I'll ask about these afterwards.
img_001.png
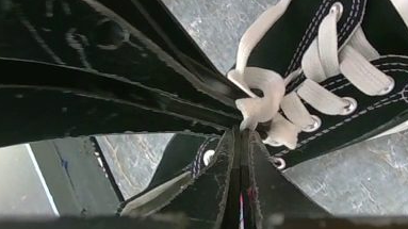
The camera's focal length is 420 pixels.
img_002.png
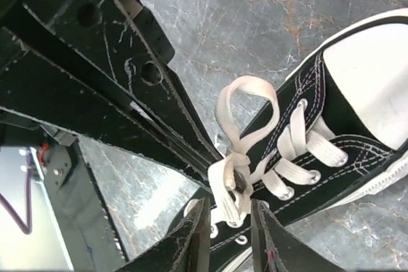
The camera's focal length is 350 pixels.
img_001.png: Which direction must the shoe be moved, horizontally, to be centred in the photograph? Left
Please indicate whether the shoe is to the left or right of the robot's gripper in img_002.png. Right
